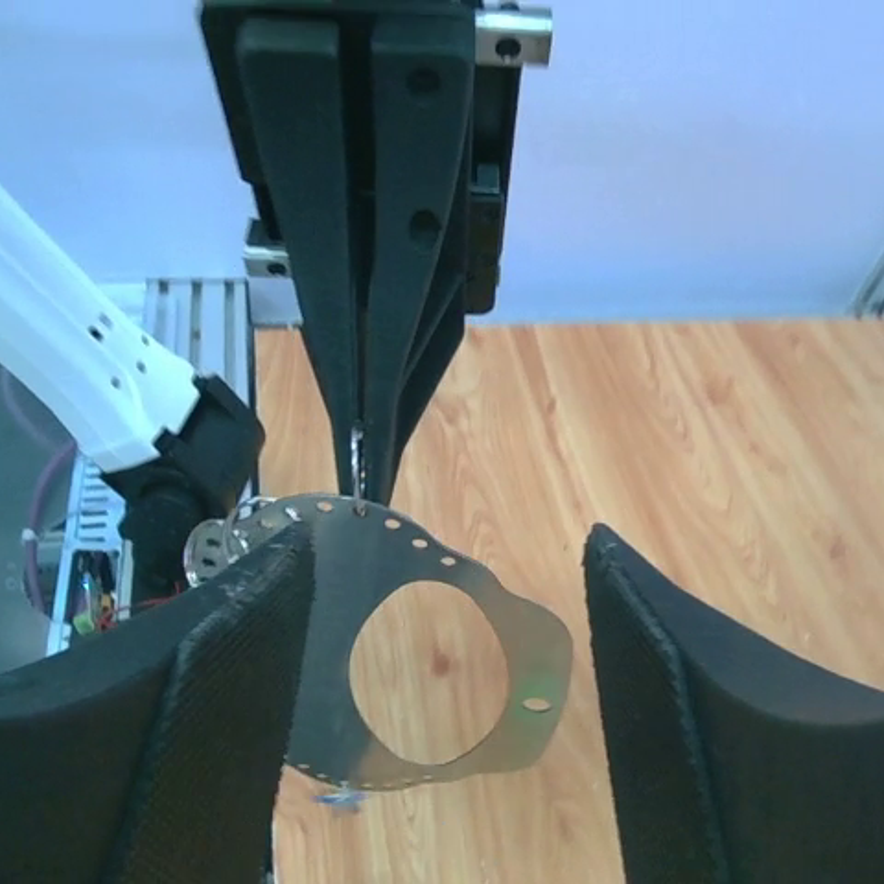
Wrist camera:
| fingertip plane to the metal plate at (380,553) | 28 mm |
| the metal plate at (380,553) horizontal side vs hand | left |
